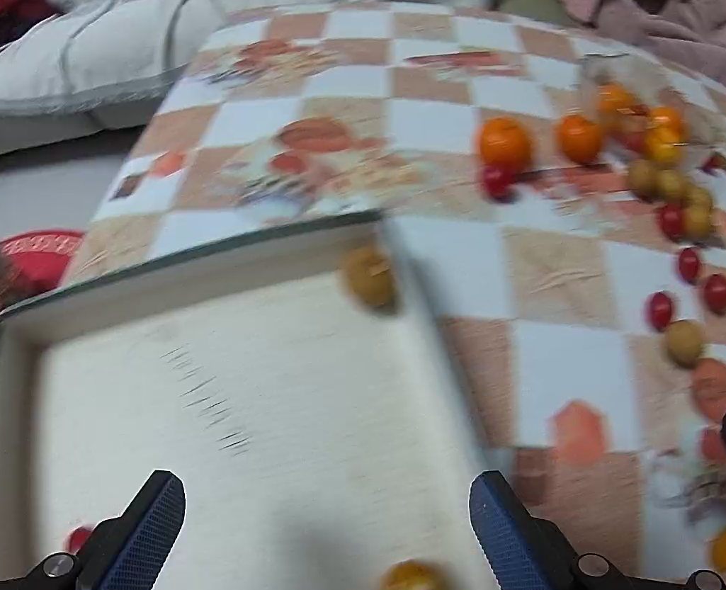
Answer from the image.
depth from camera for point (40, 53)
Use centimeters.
approx. 80.6 cm
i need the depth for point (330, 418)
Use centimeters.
approx. 17.5 cm
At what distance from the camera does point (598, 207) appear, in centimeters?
approx. 25.3 cm
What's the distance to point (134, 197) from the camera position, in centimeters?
approx. 26.3 cm
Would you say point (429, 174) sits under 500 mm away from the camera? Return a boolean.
true
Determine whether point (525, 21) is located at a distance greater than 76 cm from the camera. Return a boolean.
false
